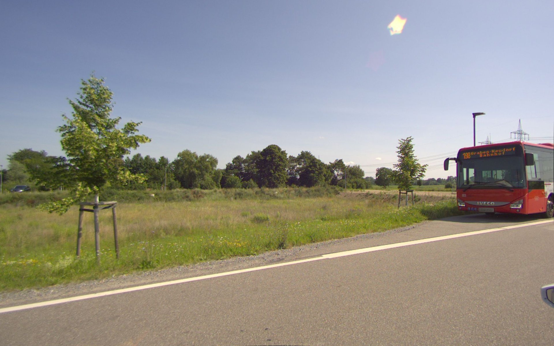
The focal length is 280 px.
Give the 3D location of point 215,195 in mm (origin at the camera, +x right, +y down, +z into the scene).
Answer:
(-11201, 3459, 50148)

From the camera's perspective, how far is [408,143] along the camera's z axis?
15615 mm

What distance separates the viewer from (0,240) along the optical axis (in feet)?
52.5

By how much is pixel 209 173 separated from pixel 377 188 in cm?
4307

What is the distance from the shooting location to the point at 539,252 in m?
5.72

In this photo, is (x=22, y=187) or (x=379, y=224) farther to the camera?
(x=22, y=187)

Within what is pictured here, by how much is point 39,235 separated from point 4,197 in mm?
29229

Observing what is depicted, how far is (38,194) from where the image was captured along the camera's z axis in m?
39.3

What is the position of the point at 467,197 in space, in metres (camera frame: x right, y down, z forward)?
(8.09, 0.94, 12.17)

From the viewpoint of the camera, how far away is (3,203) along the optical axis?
35948mm

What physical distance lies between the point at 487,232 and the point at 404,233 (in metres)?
2.30

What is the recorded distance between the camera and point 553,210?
1382 centimetres

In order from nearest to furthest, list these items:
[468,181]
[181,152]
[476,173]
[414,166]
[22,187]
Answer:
[468,181] → [476,173] → [414,166] → [22,187] → [181,152]

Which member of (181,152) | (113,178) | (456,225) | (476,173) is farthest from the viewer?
(181,152)

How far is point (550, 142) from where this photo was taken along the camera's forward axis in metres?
12.8

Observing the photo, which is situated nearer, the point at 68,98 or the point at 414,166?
the point at 68,98

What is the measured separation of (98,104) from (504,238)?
1001 cm

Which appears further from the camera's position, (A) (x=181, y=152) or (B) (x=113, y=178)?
(A) (x=181, y=152)

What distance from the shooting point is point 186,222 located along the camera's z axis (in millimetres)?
22464

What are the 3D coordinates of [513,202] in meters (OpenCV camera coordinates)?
(8.98, 1.00, 10.87)

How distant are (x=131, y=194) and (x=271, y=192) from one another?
982 inches

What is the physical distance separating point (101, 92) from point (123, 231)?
16207 mm

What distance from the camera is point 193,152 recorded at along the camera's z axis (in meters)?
72.6
